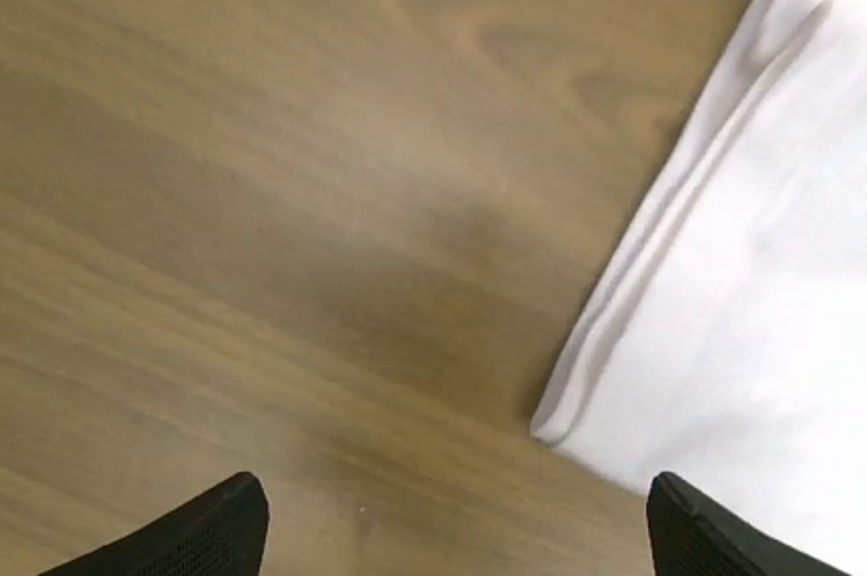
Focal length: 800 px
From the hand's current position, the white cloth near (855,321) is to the right.
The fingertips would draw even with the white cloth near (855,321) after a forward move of seven centimetres.
